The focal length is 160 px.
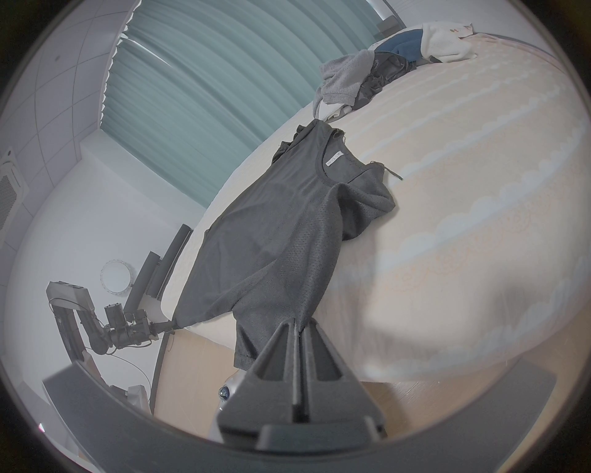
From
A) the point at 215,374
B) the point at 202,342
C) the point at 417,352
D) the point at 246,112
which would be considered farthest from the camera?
the point at 246,112

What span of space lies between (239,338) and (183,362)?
192.7cm

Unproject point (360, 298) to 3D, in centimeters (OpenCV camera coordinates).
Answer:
(4.7, 4.5, 10.6)

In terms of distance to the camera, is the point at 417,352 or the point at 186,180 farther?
the point at 186,180

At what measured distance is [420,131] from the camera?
141mm

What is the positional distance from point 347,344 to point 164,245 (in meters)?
2.84

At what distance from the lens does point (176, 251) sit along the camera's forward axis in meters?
2.06

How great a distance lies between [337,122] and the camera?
0.33 metres

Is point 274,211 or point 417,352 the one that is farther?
point 274,211

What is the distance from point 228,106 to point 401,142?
186.4 cm

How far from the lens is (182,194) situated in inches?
91.40

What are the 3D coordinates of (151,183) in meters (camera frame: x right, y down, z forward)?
(-2.295, -0.860, 1.947)

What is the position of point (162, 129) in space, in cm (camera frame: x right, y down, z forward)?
(-171.6, -139.3, 144.1)

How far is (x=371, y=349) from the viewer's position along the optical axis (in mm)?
86

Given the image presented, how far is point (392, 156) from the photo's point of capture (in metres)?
0.15

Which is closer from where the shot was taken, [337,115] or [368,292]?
[368,292]

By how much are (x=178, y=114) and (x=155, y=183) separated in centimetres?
124.9

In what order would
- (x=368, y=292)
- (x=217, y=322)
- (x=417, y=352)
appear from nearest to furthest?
(x=417, y=352), (x=368, y=292), (x=217, y=322)

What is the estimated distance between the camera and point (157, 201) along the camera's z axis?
2007mm

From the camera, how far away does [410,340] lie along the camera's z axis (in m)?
0.07

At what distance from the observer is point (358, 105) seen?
29.5 cm

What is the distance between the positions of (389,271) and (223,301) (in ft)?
0.72

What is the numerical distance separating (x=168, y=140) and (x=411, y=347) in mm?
2700
